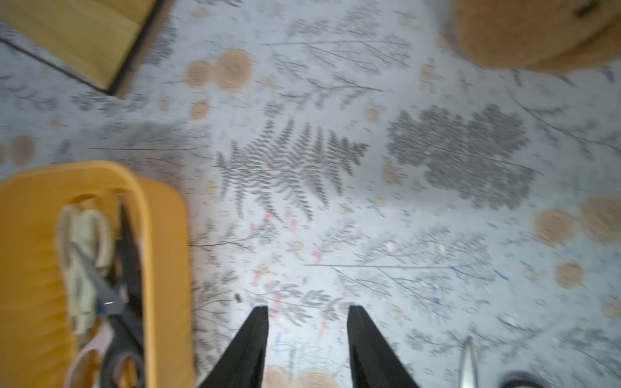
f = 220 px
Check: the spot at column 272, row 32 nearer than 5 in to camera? no
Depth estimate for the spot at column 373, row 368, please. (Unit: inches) 2.5 in
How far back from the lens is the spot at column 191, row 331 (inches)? 8.5 in
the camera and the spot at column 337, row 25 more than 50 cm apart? no
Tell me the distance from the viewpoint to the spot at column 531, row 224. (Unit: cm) 18.8 cm
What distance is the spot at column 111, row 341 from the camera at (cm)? 19.8 cm
